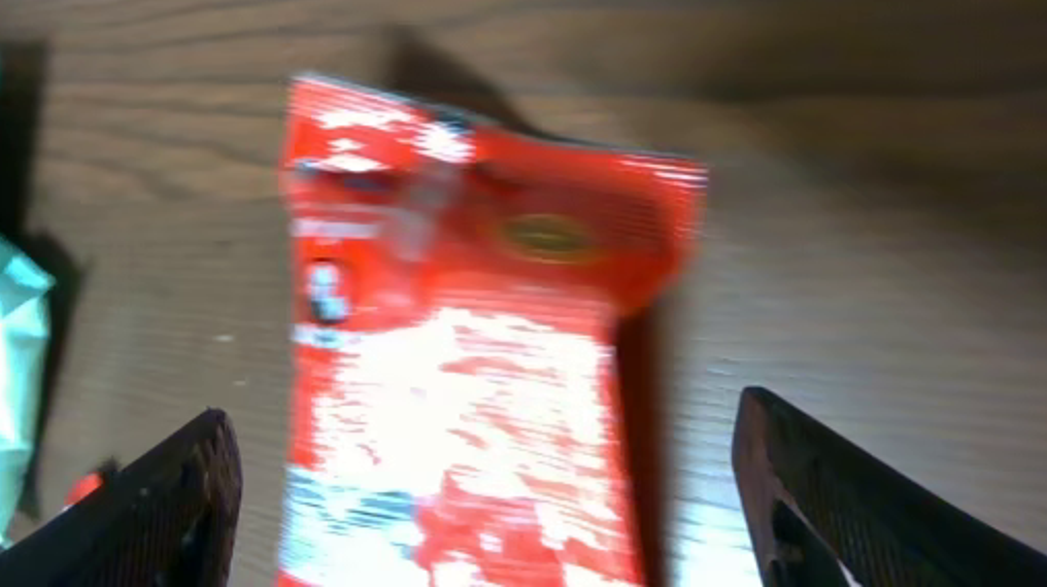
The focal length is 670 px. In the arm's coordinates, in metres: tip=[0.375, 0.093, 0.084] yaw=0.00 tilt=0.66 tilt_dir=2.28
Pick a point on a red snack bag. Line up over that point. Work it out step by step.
Red snack bag: at (487, 237)
Where the gripper would land: (588, 387)
Offset right in the picture ~ -0.026 m
Offset up in the picture ~ 0.033 m
Picture right, in the arm's axes = (cos(yaw), sin(yaw)) = (cos(0.00), sin(0.00)) = (1.000, 0.000)
Picture up, in the arm's axes = (-sin(yaw), cos(yaw)) = (0.000, 1.000)
Move = offset right * picture right + offset up * picture up = -0.026 * (1.000, 0.000) + 0.033 * (0.000, 1.000) = (-0.026, 0.033) m
Target = tip + move = (0.375, 0.093) + (-0.026, 0.033) = (0.349, 0.126) m
Length of the move = sqrt((-0.026)**2 + 0.033**2) = 0.042 m
Lined up to begin with (within 0.02 m)? 0.042 >= 0.02, so no
